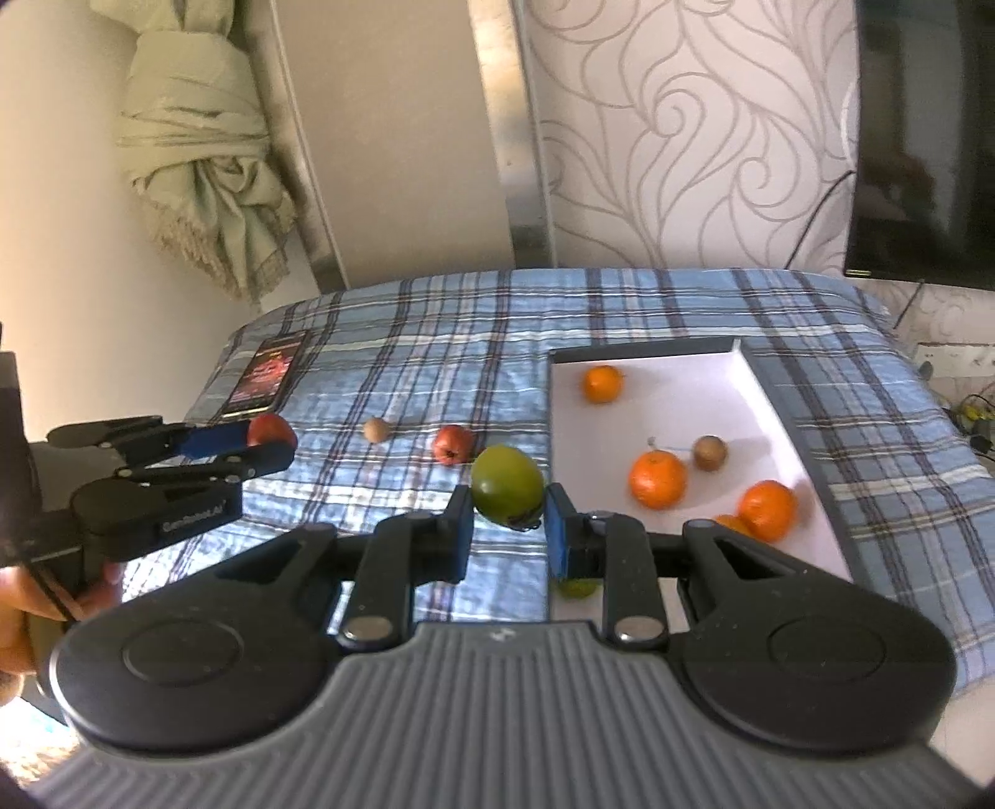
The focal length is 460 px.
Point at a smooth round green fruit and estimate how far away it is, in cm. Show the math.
Position in the image: (507, 484)
Endpoints: (500, 525), (515, 447)
Size in the image = sqrt((515 - 500)^2 + (525 - 447)^2) = 79 px
True size: about 2.5 cm
Depth = focal length * true size / size in the image = 460 * 2.5 / 79 = 14.6 cm
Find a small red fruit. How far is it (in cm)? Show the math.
Position in the image: (453, 444)
Endpoints: (448, 465), (457, 425)
Size in the image = sqrt((457 - 448)^2 + (465 - 425)^2) = 41 px
True size: about 3.2 cm
Depth = focal length * true size / size in the image = 460 * 3.2 / 41 = 35.9 cm
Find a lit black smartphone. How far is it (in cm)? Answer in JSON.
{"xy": [267, 377], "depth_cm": 50.9}
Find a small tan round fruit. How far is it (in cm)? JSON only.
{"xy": [375, 430], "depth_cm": 39.2}
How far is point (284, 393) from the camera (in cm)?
48.9
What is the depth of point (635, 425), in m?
0.364
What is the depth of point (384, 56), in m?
0.506
